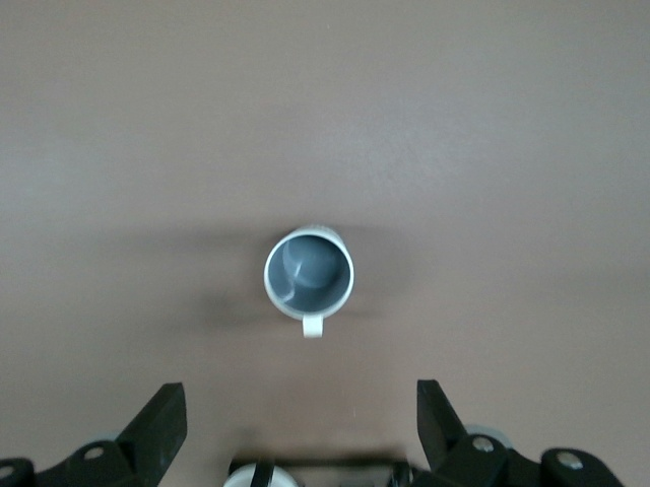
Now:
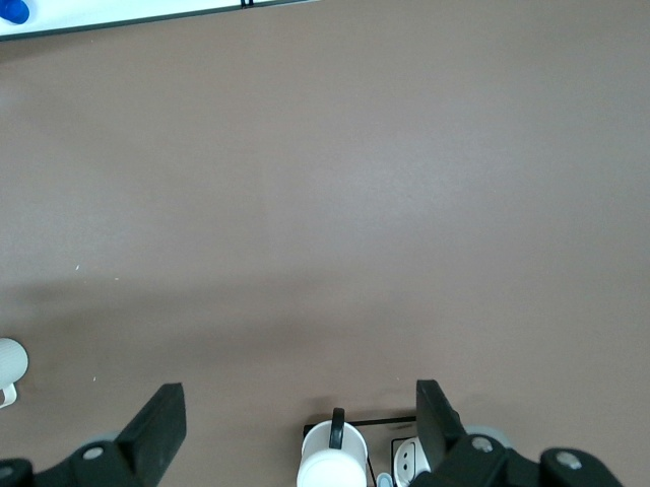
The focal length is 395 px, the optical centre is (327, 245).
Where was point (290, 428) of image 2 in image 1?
[215, 461]
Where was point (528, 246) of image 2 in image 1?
[538, 258]
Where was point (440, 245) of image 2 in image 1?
[422, 248]
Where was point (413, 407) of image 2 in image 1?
[368, 447]
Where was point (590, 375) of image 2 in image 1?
[595, 426]
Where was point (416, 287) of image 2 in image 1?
[386, 301]
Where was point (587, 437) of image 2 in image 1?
out of view
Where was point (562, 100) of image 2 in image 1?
[611, 61]
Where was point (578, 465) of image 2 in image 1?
on the gripper
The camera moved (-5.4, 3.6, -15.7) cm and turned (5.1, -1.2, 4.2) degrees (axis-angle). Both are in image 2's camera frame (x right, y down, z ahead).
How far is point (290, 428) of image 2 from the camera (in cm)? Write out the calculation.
In image 1: (215, 461)
Lens distortion: small
With the camera's turn undone = (215, 461) rotated by (-5.1, 1.2, -4.2) degrees = (236, 516)
Disparity in y = 516 - 428 = 88 px
Pixels from centre = 516 - 245 = 271 px
Depth = (focal length * move down - pixels from centre * move ahead) / disparity = (395 * 3.6 - 271 * (-15.7)) / 88 = (1422 - (-4254.7)) / 88 = 5676.7 / 88 = 64.5 cm
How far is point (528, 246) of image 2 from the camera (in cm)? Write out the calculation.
In image 1: (538, 258)
Lens distortion: small
With the camera's turn undone = (538, 258) rotated by (-5.1, 1.2, -4.2) degrees = (552, 278)
Disparity in y = 278 - 246 = 32 px
Pixels from centre = 278 - 245 = 33 px
Depth = (focal length * move down - pixels from centre * move ahead) / disparity = (395 * 3.6 - 33 * (-15.7)) / 32 = (1422 - (-518.1)) / 32 = 1940.1 / 32 = 60.6 cm
